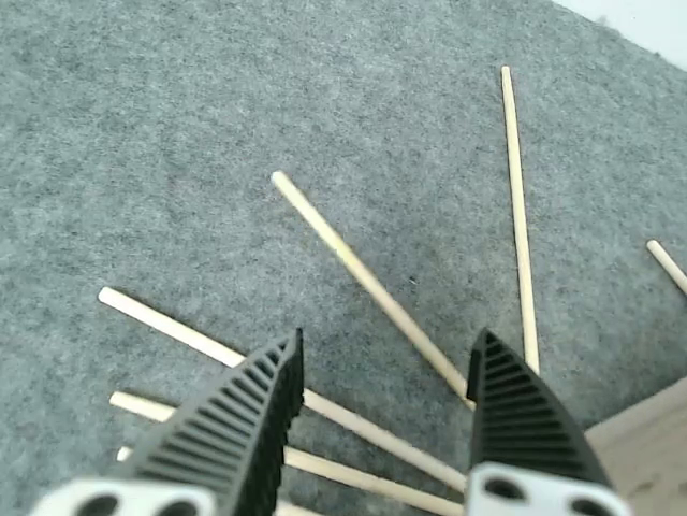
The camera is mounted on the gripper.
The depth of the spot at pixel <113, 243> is 0.218 m.
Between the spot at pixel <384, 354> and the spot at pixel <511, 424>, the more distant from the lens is the spot at pixel <384, 354>.
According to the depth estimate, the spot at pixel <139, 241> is 0.221 m from the camera.
